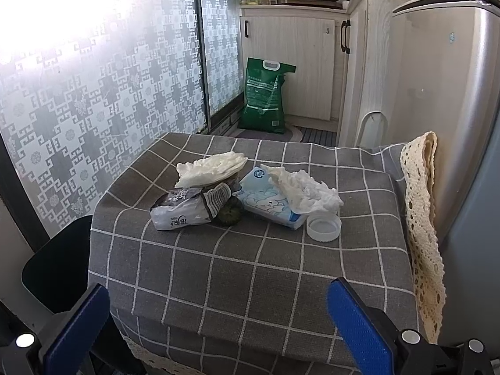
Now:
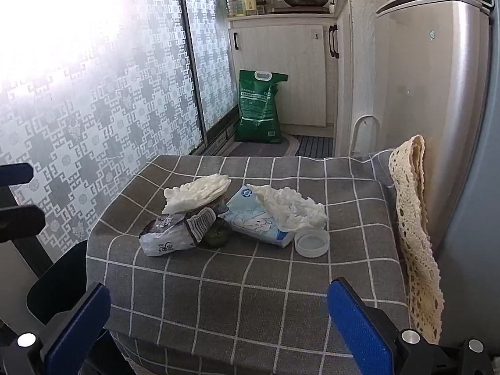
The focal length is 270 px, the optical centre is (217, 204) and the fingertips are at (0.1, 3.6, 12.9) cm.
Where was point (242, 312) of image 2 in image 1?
[254, 292]
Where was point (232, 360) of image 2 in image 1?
[240, 341]
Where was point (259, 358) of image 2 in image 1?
[269, 339]
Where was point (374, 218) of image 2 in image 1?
[384, 208]
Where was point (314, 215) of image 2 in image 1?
[329, 198]
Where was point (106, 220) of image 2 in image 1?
[114, 192]
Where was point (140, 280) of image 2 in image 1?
[148, 255]
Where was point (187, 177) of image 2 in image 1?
[198, 156]
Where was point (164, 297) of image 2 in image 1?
[172, 273]
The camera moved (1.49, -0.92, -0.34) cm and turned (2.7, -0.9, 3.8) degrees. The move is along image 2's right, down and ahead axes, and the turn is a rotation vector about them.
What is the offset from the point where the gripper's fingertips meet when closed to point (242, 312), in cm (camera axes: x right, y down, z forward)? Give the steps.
In image 1: (254, 292)
Lens distortion: small
Corrected for the turn = (254, 292) rotated by (-2.7, 0.9, -3.8) degrees = (265, 304)
Parallax in x = 265 - 242 = 23 px
Pixels from centre = 265 - 217 = 48 px
Depth = (focal length * move right - pixels from centre * move ahead) / parallax = (270 * 1.49 - 48 * (-0.34)) / 23 = (402.3 - (-16.32)) / 23 = 418.62 / 23 = 18.2 cm
Right of the camera: about 1.8 cm
Down from the camera: about 7.7 cm
Offset = (right, down, depth) - fingertips = (1.8, 7.7, 18.2) - (0.1, 3.6, 12.9) = (1.7, 4.1, 5.3) cm
Would closing now pinch that exact spot? no
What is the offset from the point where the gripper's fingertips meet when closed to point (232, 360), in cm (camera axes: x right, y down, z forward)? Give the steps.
In image 1: (240, 341)
Lens distortion: large, but it mostly cancels out here
Corrected for the turn = (240, 341) rotated by (-2.7, 0.9, -3.8) degrees = (255, 356)
Parallax in x = 255 - 232 = 23 px
Pixels from centre = 255 - 217 = 38 px
Depth = (focal length * move right - pixels from centre * move ahead) / parallax = (270 * 1.49 - 38 * (-0.34)) / 23 = (402.3 - (-12.92)) / 23 = 415.22 / 23 = 18.1 cm
Right of the camera: about 1.1 cm
Down from the camera: about 11.9 cm
Offset = (right, down, depth) - fingertips = (1.1, 11.9, 18.1) - (0.1, 3.6, 12.9) = (1.0, 8.3, 5.2) cm
Would closing now pinch that exact spot? no
